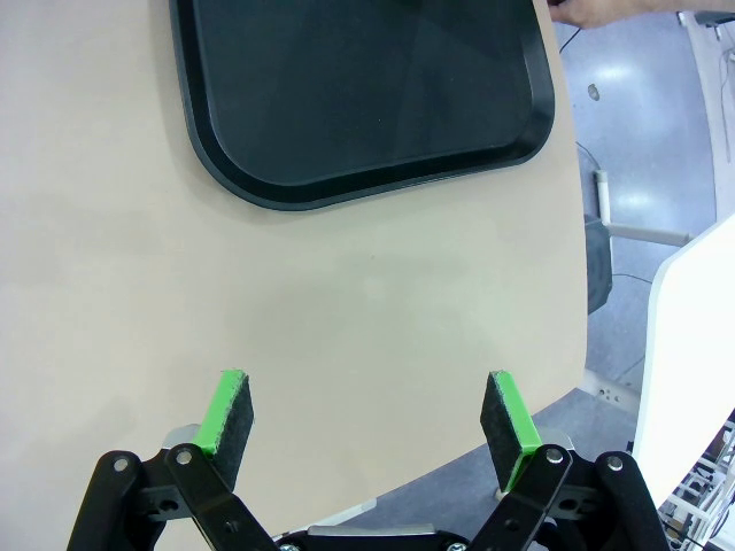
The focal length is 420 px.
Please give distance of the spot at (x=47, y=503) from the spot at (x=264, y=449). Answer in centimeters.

17.3

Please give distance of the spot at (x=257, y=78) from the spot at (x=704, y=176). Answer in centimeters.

281.7

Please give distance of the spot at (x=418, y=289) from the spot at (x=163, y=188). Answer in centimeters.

17.5

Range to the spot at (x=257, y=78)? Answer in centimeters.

21.1

